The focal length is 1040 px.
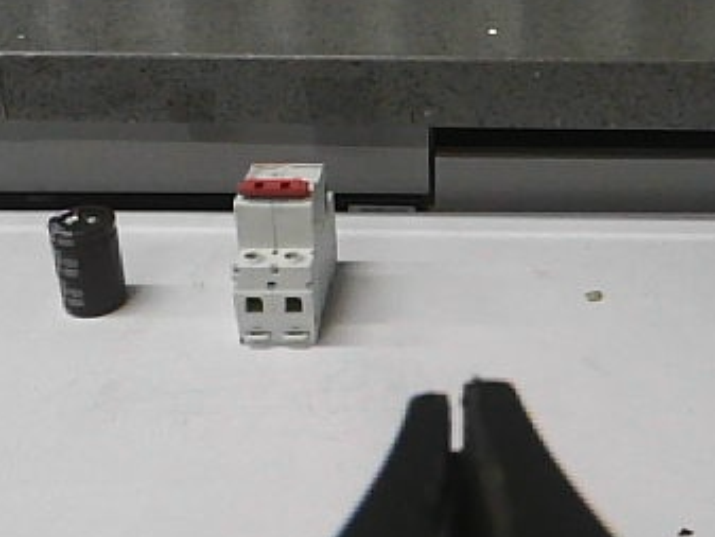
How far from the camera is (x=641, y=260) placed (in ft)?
1.77

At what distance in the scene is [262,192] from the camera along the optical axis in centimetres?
46.6

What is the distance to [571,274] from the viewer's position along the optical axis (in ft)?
1.74

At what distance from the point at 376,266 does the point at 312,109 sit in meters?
0.09

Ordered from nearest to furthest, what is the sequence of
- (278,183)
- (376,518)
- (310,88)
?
1. (376,518)
2. (278,183)
3. (310,88)

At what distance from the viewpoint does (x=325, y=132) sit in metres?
0.58

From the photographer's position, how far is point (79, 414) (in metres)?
0.45

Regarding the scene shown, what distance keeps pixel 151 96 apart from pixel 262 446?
8.97 inches

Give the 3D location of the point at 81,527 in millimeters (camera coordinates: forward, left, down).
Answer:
(393, 97, 91)

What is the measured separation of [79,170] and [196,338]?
0.572 ft

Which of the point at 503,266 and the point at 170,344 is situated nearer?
the point at 170,344

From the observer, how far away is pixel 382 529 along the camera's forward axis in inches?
3.39

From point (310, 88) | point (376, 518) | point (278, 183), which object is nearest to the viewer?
point (376, 518)

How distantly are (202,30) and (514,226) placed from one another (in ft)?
0.68

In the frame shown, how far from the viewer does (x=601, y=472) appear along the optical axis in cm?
39.7

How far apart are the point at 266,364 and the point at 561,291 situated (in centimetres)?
15.0

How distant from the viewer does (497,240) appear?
22.26 inches

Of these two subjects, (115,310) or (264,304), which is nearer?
(264,304)

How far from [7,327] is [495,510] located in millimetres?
459

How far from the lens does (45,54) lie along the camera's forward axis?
22.20 inches

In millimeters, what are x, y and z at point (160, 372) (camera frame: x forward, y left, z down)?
(475, 86, 45)

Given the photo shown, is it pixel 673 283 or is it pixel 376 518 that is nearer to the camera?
pixel 376 518

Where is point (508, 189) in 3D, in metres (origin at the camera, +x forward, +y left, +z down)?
(0.594, -0.086, -0.045)
